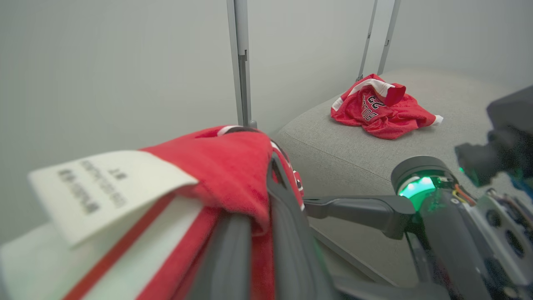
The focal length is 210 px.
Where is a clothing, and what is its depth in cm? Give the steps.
Pixel: (374, 106)
Edge pixels: (377, 136), (398, 84)
Apparent span = √((398 - 377)² + (136 - 84)²) = 56 px
Physical span ≈ 11.5 cm
Depth = focal length · physical span / apparent span = 210 · 11.5 / 56 = 43.1 cm
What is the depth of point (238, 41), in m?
0.63
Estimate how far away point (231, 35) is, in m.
0.59
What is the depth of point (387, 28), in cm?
124.7
